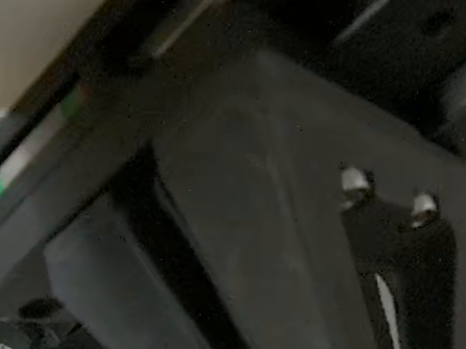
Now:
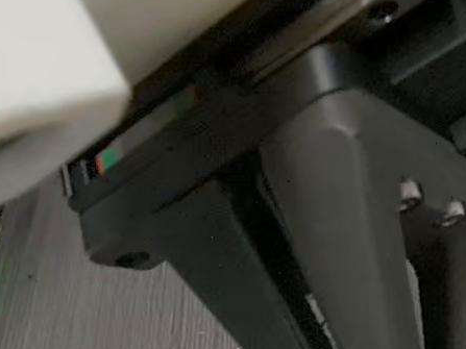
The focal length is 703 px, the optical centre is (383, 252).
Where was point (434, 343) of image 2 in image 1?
moved
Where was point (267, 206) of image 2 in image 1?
moved
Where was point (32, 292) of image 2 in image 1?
out of view
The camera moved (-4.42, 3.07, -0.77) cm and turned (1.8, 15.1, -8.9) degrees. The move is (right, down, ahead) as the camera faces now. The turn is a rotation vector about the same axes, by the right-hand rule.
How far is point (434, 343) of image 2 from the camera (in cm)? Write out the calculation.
Match in image 1: it moved, so can't triangulate
Depth by eye ≈ 15.3 cm
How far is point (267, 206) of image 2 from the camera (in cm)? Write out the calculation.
Match in image 1: it moved, so can't triangulate
Depth by eye ≈ 13.4 cm
